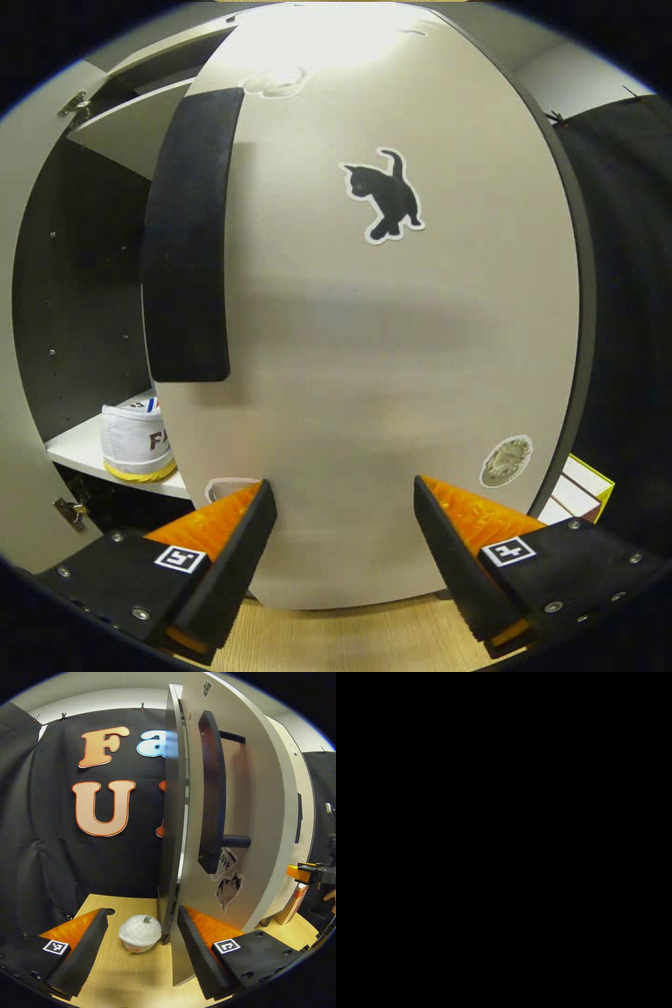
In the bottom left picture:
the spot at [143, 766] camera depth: 63 cm.
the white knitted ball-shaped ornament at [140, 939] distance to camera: 33 cm.
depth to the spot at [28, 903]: 44 cm.
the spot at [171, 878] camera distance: 34 cm.
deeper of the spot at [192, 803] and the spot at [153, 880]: The spot at [153, 880].
